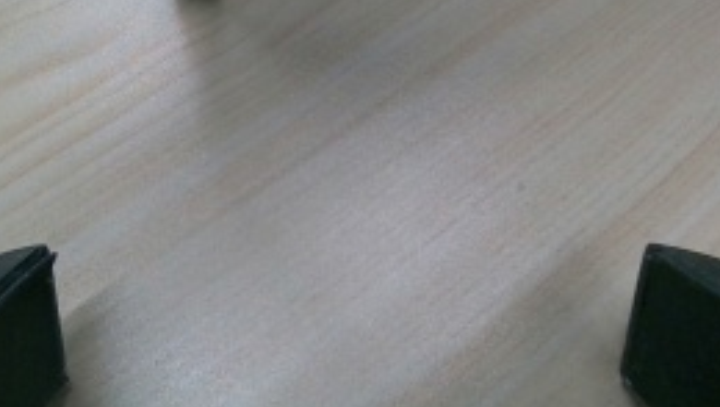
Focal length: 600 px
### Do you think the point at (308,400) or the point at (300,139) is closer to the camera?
The point at (308,400).

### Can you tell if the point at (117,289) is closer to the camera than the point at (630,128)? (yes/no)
Yes.

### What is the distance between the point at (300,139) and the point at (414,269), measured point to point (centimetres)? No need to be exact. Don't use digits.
Three centimetres.

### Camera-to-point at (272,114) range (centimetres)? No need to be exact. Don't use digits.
Twelve centimetres.

